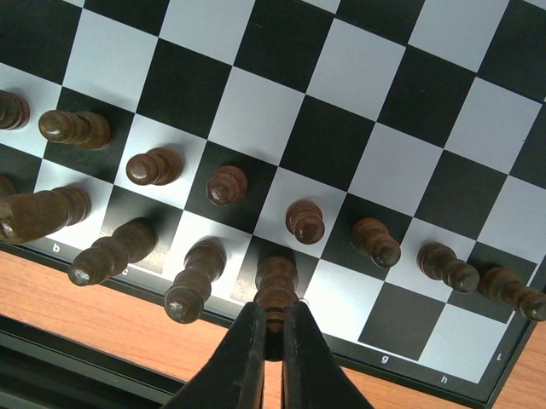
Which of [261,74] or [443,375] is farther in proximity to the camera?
[443,375]

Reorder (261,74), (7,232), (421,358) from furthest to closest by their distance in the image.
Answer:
1. (421,358)
2. (261,74)
3. (7,232)

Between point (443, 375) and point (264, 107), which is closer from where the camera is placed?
point (264, 107)

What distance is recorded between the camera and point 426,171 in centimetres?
14.3

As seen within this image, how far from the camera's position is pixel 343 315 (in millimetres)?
153

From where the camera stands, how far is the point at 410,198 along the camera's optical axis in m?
0.145

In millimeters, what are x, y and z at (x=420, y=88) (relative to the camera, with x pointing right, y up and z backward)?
(61, 48, -137)

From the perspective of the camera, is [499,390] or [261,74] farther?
[499,390]

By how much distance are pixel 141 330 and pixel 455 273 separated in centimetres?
15.0

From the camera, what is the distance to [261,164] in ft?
0.464

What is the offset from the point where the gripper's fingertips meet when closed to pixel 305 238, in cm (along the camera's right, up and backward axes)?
(1.0, 2.2, -2.4)

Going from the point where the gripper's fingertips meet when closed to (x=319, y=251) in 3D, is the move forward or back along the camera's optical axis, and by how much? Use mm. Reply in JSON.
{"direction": "forward", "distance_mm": 53}

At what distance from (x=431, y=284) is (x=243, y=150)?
0.104 meters

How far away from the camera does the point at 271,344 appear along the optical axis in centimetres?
8.6

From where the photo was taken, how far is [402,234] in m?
0.147

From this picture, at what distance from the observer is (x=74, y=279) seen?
104mm

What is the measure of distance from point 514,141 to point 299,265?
0.107 meters

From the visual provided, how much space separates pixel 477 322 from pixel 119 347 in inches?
7.01

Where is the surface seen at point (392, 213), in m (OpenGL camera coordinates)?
(0.052, -0.004, -0.146)

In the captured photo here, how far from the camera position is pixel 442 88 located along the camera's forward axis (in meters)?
0.138

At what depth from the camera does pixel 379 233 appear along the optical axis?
129mm

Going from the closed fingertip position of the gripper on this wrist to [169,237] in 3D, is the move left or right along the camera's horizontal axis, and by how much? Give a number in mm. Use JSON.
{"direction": "left", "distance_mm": 47}

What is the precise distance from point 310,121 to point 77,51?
0.324 ft

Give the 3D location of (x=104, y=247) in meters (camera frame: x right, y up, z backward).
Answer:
(-0.059, -0.015, -0.117)

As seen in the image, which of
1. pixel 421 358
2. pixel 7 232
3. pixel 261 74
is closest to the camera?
pixel 7 232

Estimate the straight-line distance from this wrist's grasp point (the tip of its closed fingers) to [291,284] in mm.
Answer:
30

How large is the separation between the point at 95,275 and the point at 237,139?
0.241ft
